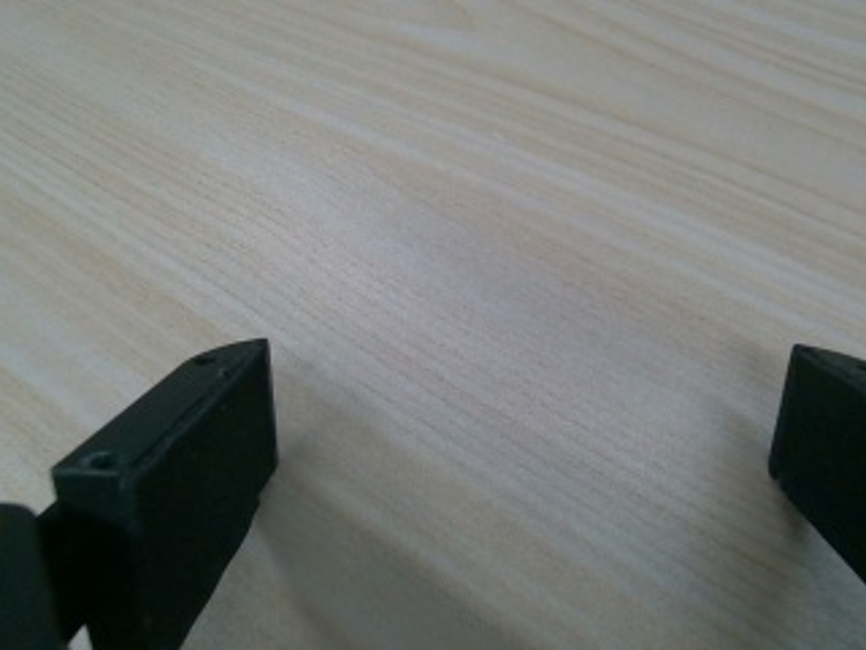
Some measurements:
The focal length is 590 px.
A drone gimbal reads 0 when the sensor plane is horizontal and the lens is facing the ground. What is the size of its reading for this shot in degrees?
28 degrees.
